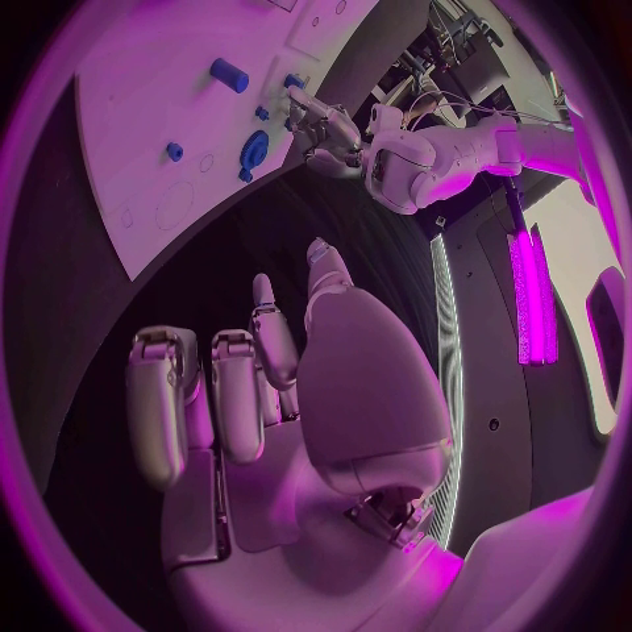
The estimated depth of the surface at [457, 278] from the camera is 153 centimetres.
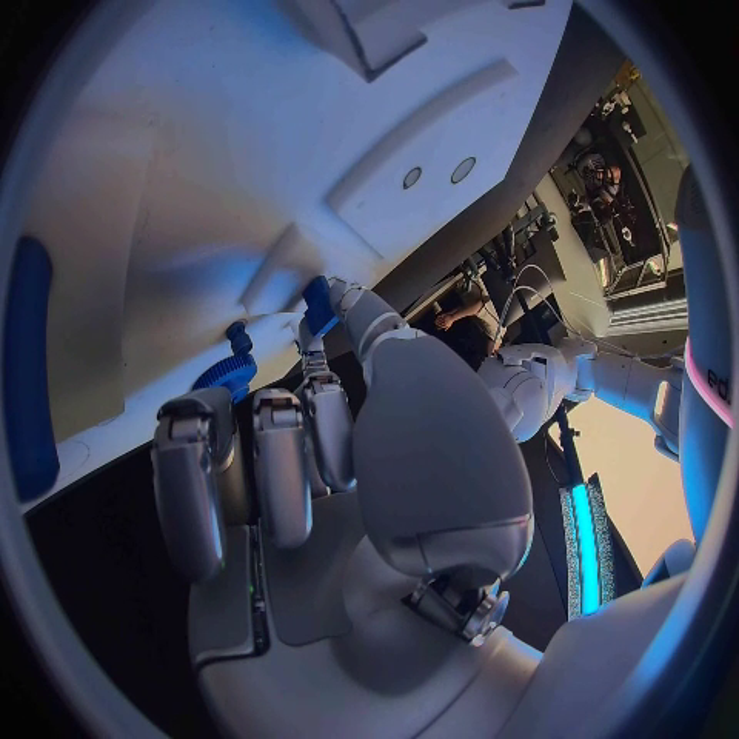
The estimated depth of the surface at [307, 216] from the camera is 9 centimetres.
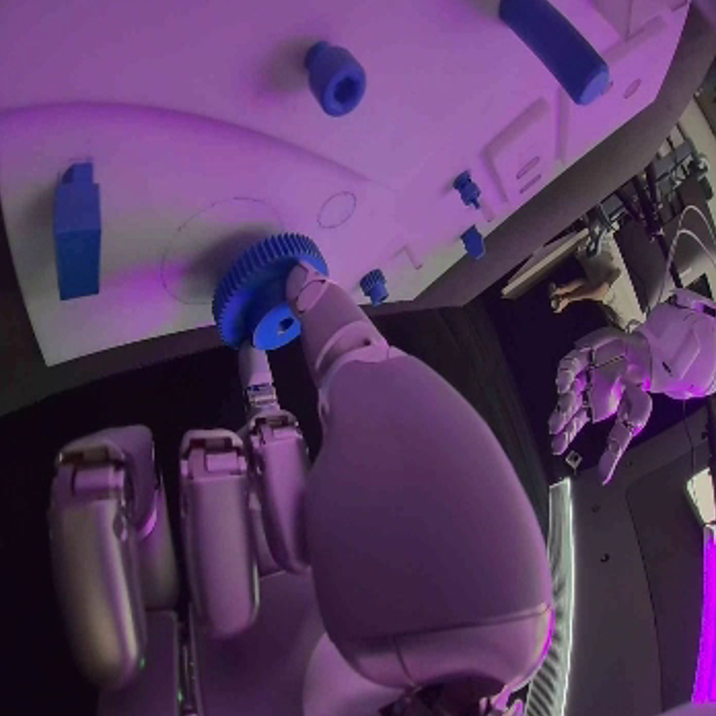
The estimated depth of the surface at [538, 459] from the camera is 212 centimetres.
